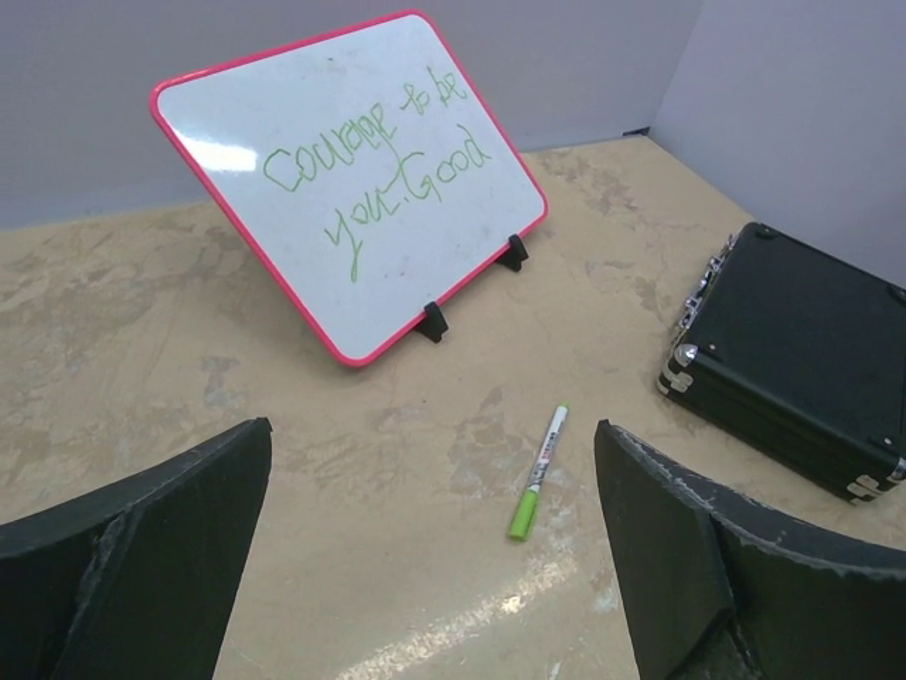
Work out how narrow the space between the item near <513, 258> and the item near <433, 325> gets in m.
0.136
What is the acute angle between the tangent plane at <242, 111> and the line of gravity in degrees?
54
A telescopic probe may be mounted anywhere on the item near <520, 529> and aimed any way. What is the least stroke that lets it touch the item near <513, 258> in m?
0.187
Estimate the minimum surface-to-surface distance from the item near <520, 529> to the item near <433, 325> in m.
0.126
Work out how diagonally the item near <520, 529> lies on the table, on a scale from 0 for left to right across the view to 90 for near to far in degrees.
67
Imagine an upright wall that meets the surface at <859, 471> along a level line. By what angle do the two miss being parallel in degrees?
1
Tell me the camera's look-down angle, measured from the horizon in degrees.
47
